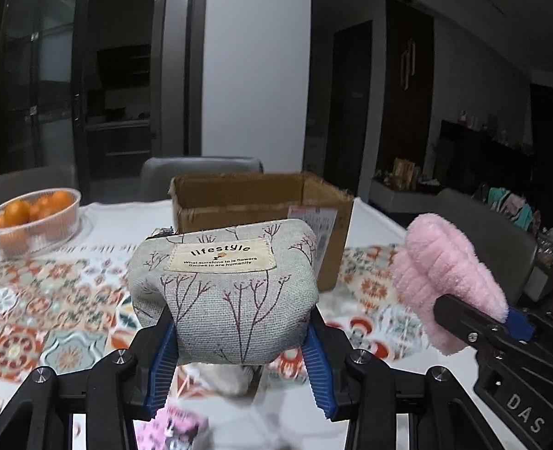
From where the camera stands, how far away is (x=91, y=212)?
62.7 cm

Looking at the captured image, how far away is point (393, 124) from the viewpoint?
2.500 meters

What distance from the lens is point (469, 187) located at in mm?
2809

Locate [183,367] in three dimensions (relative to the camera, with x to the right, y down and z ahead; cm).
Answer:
(-9.9, 15.9, 27.3)

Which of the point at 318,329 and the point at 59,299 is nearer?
the point at 318,329

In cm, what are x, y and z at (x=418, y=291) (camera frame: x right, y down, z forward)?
(8.8, 4.0, 15.4)

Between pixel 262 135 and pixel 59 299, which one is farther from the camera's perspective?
pixel 262 135

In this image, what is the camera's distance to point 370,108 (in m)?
2.646

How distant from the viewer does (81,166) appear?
4.515 feet

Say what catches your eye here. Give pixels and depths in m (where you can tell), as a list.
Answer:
- scrunchie (445, 273): 0.139 m
- open cardboard box (262, 204)
- grey fabric pouch (225, 291): 0.101 m
- pink printed packet (170, 443): 0.167 m

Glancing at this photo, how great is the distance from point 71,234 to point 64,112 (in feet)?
4.215

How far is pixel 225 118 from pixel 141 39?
242.6 centimetres

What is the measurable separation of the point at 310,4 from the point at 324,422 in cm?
179.2

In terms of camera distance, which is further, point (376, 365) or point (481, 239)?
point (481, 239)

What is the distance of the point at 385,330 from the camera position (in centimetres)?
36.1

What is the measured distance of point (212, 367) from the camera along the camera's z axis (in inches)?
10.13

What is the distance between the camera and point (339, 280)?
18.30 inches

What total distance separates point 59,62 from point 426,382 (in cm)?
192.8
